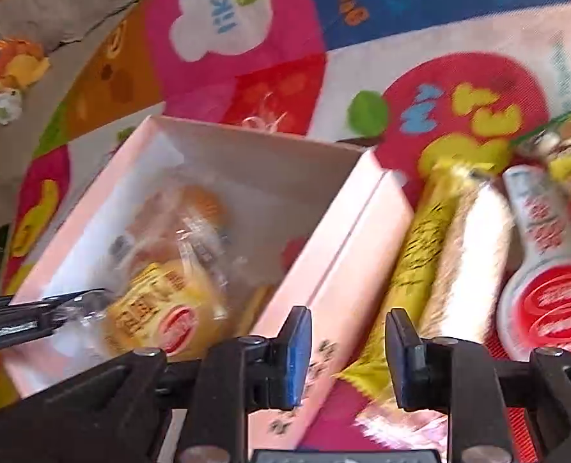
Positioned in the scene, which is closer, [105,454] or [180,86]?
[105,454]

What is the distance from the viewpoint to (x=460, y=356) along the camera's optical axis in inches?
3.40

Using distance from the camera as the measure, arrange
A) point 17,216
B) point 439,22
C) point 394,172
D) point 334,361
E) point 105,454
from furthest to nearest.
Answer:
point 17,216, point 439,22, point 394,172, point 334,361, point 105,454

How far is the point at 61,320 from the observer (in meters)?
0.288

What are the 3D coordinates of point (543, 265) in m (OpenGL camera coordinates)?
(0.111, -0.016, -0.185)

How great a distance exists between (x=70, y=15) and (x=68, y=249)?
130.1 cm

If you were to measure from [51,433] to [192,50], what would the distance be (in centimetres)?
43.2

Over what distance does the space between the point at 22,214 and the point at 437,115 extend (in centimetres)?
64.9

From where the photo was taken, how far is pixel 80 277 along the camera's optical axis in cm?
32.6

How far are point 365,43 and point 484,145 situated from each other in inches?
5.67

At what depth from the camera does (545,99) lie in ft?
0.806

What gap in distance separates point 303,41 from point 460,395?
0.353 meters

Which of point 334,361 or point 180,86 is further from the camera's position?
point 180,86

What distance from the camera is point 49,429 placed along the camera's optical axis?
0.063m

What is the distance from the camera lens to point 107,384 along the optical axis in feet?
0.272

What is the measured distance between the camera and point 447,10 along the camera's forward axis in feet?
0.989

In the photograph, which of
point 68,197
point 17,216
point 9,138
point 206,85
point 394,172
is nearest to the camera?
point 394,172

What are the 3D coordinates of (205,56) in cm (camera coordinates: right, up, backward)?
(-8.0, 16.6, -43.2)

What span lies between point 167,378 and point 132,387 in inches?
0.43

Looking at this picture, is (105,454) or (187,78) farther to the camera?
(187,78)

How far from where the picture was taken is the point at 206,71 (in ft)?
1.442

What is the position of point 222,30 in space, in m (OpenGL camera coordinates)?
(-0.061, 0.183, -0.409)

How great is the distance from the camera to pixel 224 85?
43.4 cm
